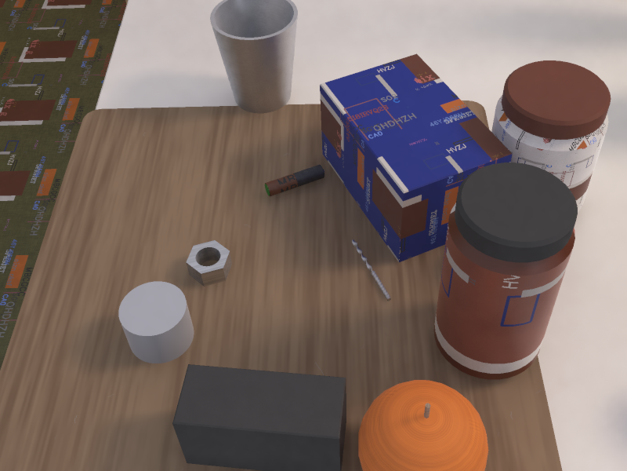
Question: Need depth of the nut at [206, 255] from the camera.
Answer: It's roughly 0.519 meters from the lens.

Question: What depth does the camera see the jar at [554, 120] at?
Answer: Estimated at 0.463 meters.

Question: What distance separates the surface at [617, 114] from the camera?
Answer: 0.612 meters or so.

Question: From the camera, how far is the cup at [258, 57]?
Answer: Depth: 0.576 meters.

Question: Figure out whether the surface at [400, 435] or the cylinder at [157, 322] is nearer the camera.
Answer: The surface at [400, 435], I think.

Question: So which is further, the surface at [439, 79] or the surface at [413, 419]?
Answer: The more distant is the surface at [439, 79].

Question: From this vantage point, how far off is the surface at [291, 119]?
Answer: About 0.619 meters.

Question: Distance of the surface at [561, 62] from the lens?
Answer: 0.501 meters or so.

